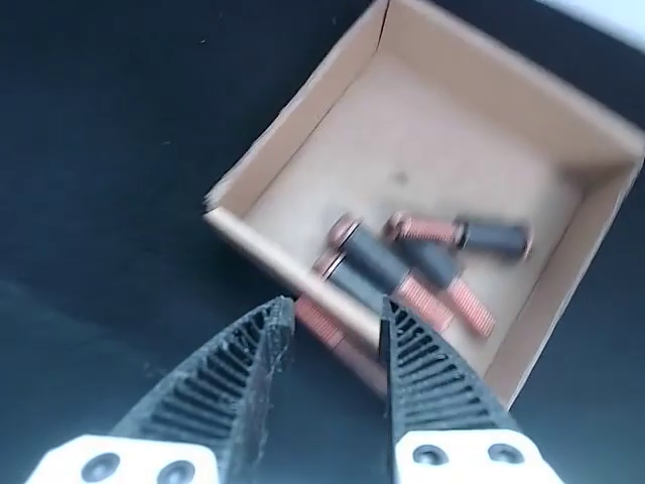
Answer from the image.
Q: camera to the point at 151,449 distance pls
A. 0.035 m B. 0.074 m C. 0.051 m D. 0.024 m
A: B
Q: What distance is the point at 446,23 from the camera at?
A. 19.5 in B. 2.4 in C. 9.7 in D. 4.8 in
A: C
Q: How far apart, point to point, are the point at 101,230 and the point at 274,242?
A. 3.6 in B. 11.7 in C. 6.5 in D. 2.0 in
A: A
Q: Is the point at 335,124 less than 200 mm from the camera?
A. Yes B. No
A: B
